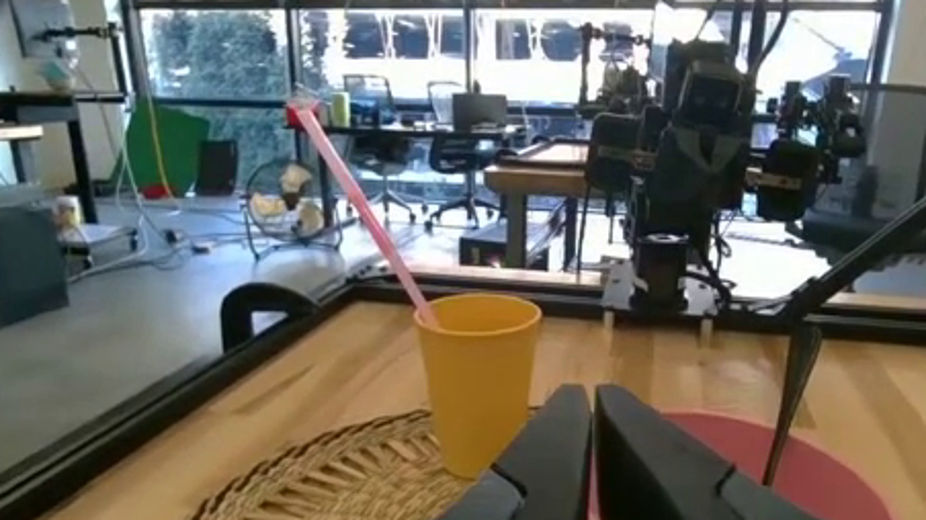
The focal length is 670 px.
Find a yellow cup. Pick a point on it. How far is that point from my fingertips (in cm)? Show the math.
Where the fingertips would meet: at (595, 419), depth ≈ 11.0 cm
Yellow cup: at (480, 347), depth ≈ 38.9 cm
Ahead = object depth − fingertip depth = 38.9 − 11.0 = 27.9 cm
Right of the fingertips ≈ -4.1 cm
Down from the fingertips ≈ 0.6 cm
Straight-line distance = √(ahead² + right² + down²) = √(27.9² + (-4.1)² + 0.6²) = 28.2 cm
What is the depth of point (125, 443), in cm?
45.8
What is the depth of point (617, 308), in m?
0.743
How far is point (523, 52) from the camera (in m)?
4.316
